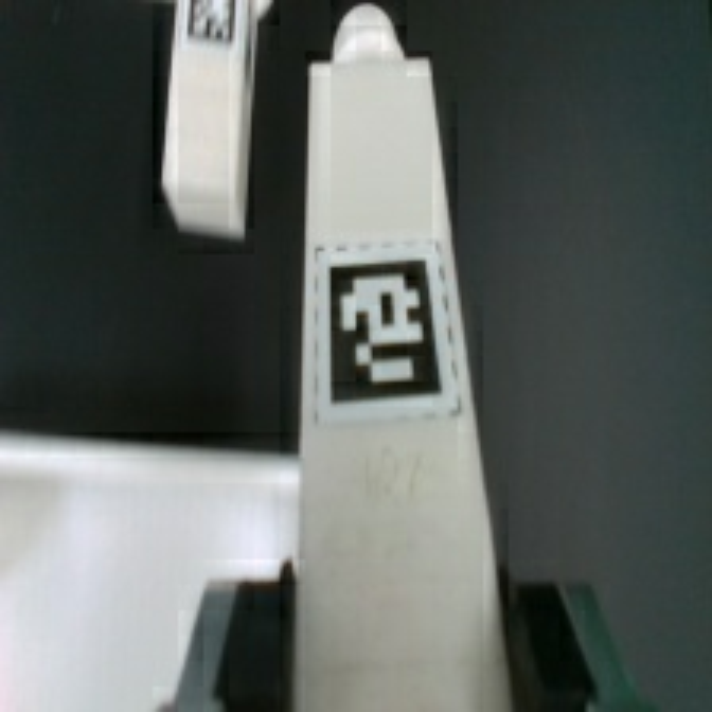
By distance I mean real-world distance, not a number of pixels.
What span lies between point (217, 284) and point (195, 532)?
6.5 centimetres

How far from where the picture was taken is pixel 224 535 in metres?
0.226

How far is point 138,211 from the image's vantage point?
239mm

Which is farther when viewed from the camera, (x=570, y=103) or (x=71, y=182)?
(x=570, y=103)

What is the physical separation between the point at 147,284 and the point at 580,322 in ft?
0.700

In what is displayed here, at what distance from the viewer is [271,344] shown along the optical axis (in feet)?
0.784

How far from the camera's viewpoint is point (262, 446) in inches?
9.17

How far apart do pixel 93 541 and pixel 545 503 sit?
20.7cm

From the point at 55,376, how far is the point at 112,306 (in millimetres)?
30

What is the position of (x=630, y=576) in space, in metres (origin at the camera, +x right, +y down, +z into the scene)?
(0.131, 0.062, 0.244)

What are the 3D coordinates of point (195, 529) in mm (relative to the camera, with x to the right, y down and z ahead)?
(-74, 45, 225)

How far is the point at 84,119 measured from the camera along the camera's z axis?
9.52 inches

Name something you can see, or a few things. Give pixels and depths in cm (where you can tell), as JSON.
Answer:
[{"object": "held leg", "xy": [389, 446]}, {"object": "pale band", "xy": [112, 510]}, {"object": "loose leg", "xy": [208, 128], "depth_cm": 21.5}]

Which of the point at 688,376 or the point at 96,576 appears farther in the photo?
the point at 688,376

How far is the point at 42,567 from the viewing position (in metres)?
0.217

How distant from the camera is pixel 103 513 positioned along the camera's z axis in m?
0.222

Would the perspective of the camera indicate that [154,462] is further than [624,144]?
No

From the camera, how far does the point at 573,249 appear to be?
0.861 ft
